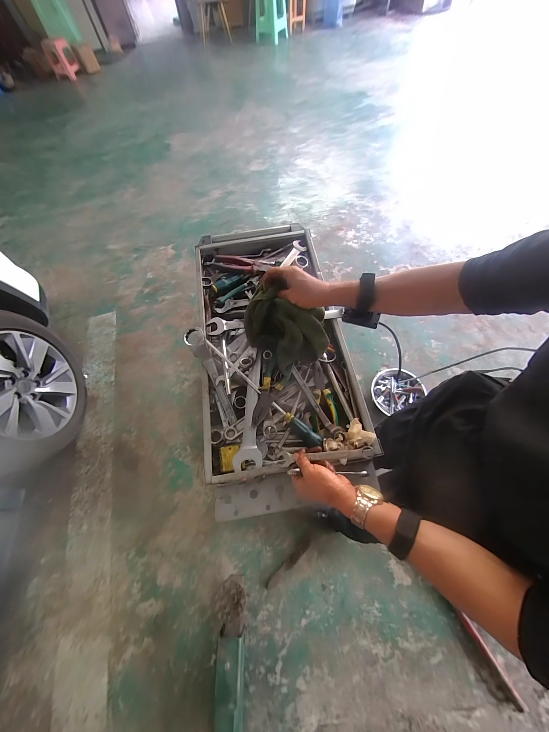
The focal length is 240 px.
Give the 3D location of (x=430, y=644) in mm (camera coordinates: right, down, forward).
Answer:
(569, 1014, 866)

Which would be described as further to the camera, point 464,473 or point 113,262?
point 113,262

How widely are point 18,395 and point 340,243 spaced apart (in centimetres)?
193.4

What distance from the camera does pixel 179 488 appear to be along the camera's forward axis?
1.153 metres

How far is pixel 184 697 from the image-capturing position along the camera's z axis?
86.2 cm

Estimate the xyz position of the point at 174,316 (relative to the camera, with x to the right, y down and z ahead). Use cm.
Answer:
(-66.4, -32.7, 157.1)

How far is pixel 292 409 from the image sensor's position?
523 millimetres

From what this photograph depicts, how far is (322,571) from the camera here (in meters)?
0.977

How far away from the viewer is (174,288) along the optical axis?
155.9 cm

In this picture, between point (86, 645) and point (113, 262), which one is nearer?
point (86, 645)

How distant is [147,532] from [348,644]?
3.011ft

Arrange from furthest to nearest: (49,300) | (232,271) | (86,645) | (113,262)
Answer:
(113,262) → (49,300) → (86,645) → (232,271)

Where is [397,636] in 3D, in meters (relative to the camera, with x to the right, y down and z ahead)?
(0.457, 1.004, 0.882)

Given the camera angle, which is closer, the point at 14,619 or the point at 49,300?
the point at 14,619

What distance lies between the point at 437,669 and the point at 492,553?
1.076 meters

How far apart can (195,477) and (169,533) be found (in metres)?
0.240

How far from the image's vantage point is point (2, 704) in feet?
2.733

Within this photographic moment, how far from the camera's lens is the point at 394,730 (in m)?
0.801

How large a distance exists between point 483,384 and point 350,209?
1.903m

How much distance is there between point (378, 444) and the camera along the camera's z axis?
0.465 metres

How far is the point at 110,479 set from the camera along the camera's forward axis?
114.2cm

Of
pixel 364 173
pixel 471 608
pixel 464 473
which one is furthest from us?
pixel 364 173

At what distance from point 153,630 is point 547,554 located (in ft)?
4.262
